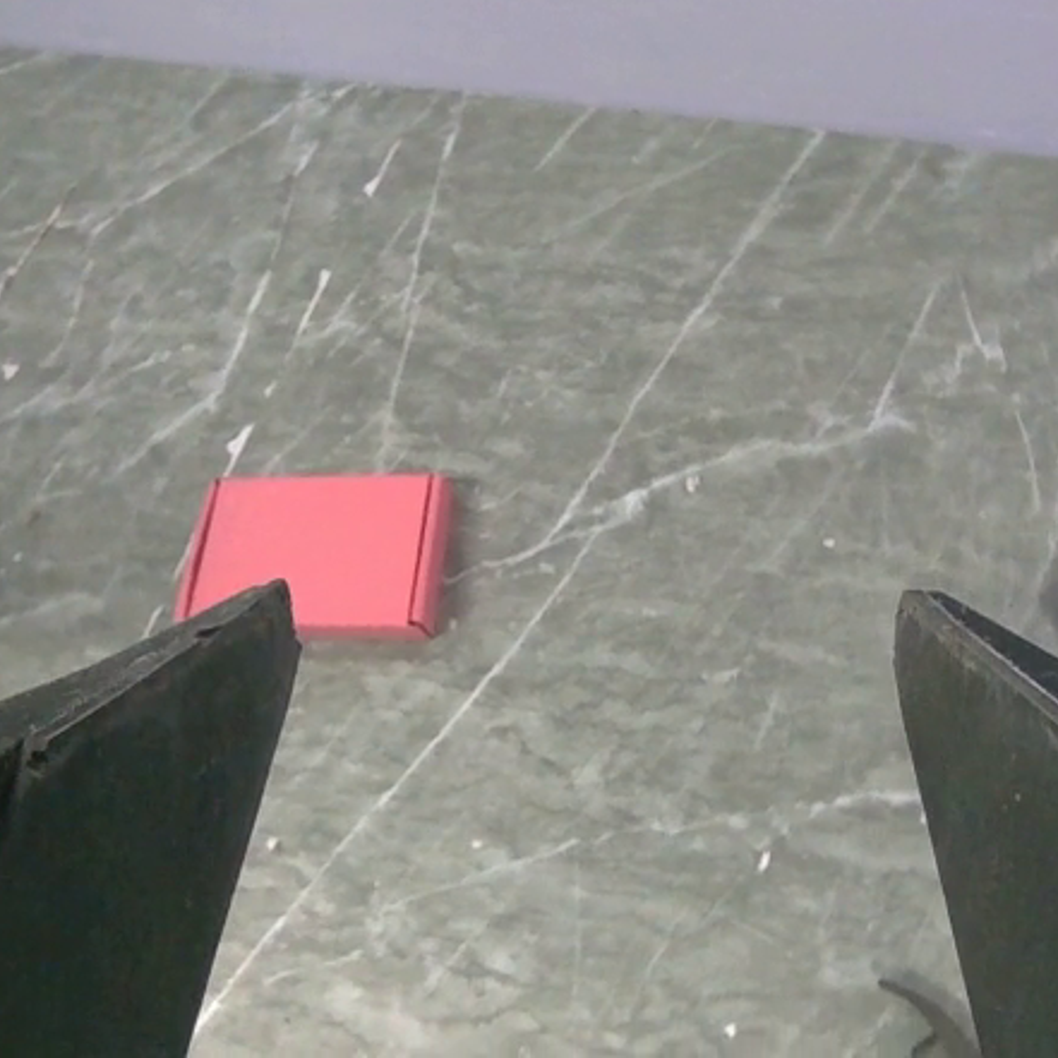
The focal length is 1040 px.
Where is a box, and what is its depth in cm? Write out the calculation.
Pixel: (329, 531)
Endpoints: (188, 557), (445, 557)
Size in the image = 445 - 188 = 257 px
Real size ≈ 13.7 cm
Depth = focal length × real size / size in the image = 1040 × 13.7 / 257 = 55.4 cm
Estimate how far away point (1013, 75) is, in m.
0.575
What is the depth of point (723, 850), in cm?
45.7
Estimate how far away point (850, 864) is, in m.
0.447
